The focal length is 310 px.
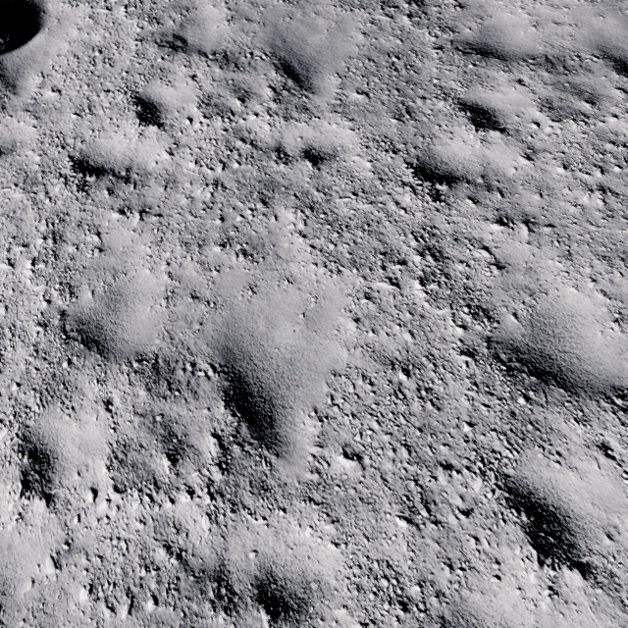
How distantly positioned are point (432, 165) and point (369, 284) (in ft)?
5.47

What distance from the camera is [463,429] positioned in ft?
8.43

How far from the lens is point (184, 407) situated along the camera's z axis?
2787 millimetres

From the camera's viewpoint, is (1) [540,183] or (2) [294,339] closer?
(2) [294,339]

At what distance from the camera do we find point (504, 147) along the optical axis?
354 cm

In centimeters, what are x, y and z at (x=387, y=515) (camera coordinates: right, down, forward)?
(56, 154, 239)

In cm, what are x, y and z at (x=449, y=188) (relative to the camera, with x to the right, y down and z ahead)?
(148, -136, 342)

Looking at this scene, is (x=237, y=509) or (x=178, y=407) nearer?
(x=237, y=509)

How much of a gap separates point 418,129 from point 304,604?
4.73 metres

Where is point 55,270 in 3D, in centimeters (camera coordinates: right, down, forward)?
(-279, -47, 338)

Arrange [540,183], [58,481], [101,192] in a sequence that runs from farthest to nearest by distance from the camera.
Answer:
[101,192] > [540,183] > [58,481]

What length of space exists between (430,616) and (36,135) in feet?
21.4

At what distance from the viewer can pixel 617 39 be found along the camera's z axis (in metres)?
3.95

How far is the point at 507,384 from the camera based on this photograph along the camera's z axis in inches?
104

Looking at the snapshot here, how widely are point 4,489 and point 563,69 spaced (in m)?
7.42

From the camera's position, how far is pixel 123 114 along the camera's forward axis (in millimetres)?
4086

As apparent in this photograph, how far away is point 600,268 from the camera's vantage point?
2920 millimetres

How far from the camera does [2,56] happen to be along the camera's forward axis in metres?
4.57

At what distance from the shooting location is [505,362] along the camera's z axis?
271cm

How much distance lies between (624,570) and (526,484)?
28.5 inches

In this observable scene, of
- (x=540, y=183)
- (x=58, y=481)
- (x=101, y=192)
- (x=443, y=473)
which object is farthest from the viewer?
(x=101, y=192)

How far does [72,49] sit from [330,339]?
5.65 m
